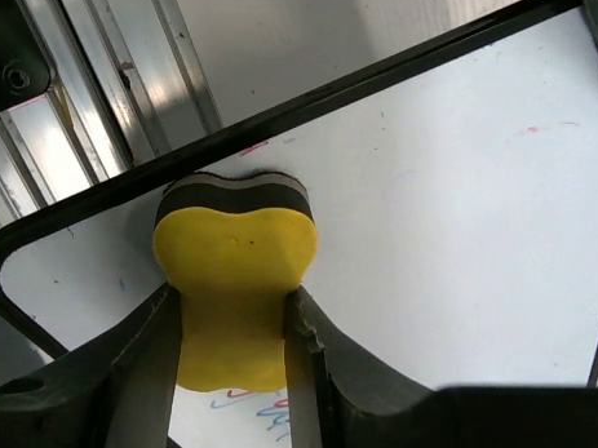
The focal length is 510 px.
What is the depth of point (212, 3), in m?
0.224
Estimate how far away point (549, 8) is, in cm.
12.3
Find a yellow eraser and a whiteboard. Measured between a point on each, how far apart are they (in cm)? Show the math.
Yellow eraser: pixel (235, 240), depth ~ 12.8 cm
Whiteboard: pixel (474, 189), depth ~ 15.9 cm
Offset across the image ~ 7.6 cm
Depth offset = 15.9 - 12.8 = 3.1 cm
Distance = sqrt(offset across the image**2 + depth offset**2) = sqrt(7.6**2 + 3.1**2) = 8.2 cm
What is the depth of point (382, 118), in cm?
13.4
